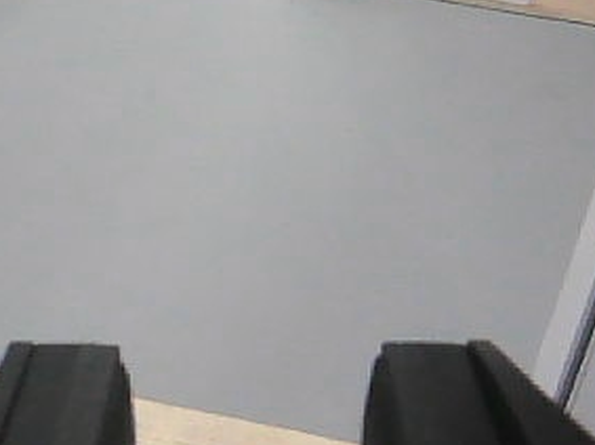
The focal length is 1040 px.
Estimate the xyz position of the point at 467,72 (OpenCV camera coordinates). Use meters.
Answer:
(0.381, -0.335, 2.321)

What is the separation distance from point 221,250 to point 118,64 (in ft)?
2.141

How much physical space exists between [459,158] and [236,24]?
2.182ft

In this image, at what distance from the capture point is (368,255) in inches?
69.32

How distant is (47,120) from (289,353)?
2.428 feet

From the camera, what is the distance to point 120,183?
1.838 meters

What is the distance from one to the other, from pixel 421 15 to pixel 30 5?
936 mm

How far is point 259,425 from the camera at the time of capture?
1.423m

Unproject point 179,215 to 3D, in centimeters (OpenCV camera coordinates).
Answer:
(-20.0, -1.2, 178.7)

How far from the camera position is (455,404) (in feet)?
0.337

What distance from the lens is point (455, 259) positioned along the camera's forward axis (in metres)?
1.783

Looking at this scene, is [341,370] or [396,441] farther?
[341,370]

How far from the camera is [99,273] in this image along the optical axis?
1.637 meters

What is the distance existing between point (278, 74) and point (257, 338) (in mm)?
813

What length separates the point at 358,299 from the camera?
5.485ft

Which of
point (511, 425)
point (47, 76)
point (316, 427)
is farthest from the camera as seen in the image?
point (47, 76)

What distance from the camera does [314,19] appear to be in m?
2.449

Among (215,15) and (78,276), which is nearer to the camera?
(78,276)

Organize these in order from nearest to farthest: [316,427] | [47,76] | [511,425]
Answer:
1. [511,425]
2. [316,427]
3. [47,76]

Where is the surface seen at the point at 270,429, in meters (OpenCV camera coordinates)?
(-0.036, 0.276, 1.422)

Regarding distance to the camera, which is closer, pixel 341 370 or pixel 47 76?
pixel 341 370

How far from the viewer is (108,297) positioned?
160.1cm

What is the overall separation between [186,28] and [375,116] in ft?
1.705
